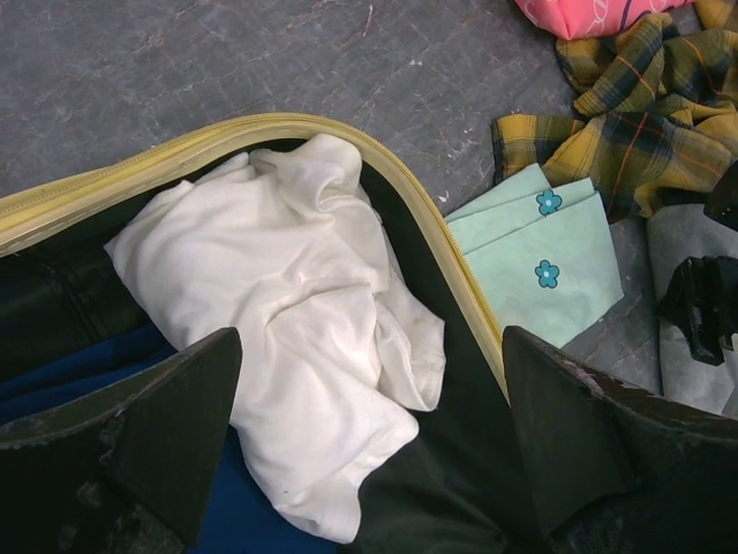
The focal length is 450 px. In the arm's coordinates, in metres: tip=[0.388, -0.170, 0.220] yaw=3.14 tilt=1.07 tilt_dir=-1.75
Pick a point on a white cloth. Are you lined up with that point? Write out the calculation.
White cloth: at (270, 248)
Spot straight below the gripper: (306, 342)
Error right in the image ≈ -0.024 m
Error up in the image ≈ 0.053 m
Image right, in the arm's axes = (cos(yaw), sin(yaw)) = (cos(3.14), sin(3.14)) = (-1.000, 0.002)
Image up, in the arm's axes = (-sin(yaw), cos(yaw)) = (-0.002, -1.000)
Move = error right * image right + error up * image up = -0.024 * (-1.000, 0.002) + 0.053 * (-0.002, -1.000) = (0.024, -0.053) m
Target = tip + move = (0.388, -0.170) + (0.024, -0.053) = (0.412, -0.223) m
Length of the move = sqrt(0.024^2 + (-0.053)^2) = 0.058 m
Lined up (within 0.02 m)? 0.058 >= 0.02, so no
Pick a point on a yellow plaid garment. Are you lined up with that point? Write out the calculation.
Yellow plaid garment: at (654, 132)
Spot straight below the gripper: (306, 342)
Error right in the image ≈ 0.341 m
Error up in the image ≈ 0.201 m
Image right, in the arm's axes = (cos(yaw), sin(yaw)) = (cos(3.14), sin(3.14)) = (-1.000, 0.002)
Image up, in the arm's axes = (-sin(yaw), cos(yaw)) = (-0.002, -1.000)
Move = error right * image right + error up * image up = 0.341 * (-1.000, 0.002) + 0.201 * (-0.002, -1.000) = (-0.341, -0.200) m
Target = tip + move = (0.388, -0.170) + (-0.341, -0.200) = (0.047, -0.370) m
Length of the move = sqrt((-0.341)^2 + (-0.200)^2) = 0.395 m
Lined up (within 0.02 m)? 0.395 >= 0.02, so no
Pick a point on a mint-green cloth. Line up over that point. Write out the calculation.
Mint-green cloth: at (534, 241)
Spot straight below the gripper: (306, 342)
Error right in the image ≈ 0.218 m
Error up in the image ≈ 0.091 m
Image right, in the arm's axes = (cos(yaw), sin(yaw)) = (cos(3.14), sin(3.14)) = (-1.000, 0.002)
Image up, in the arm's axes = (-sin(yaw), cos(yaw)) = (-0.002, -1.000)
Move = error right * image right + error up * image up = 0.218 * (-1.000, 0.002) + 0.091 * (-0.002, -1.000) = (-0.218, -0.091) m
Target = tip + move = (0.388, -0.170) + (-0.218, -0.091) = (0.170, -0.261) m
Length of the move = sqrt((-0.218)^2 + (-0.091)^2) = 0.236 m
Already lined up (within 0.02 m)? 0.236 >= 0.02, so no
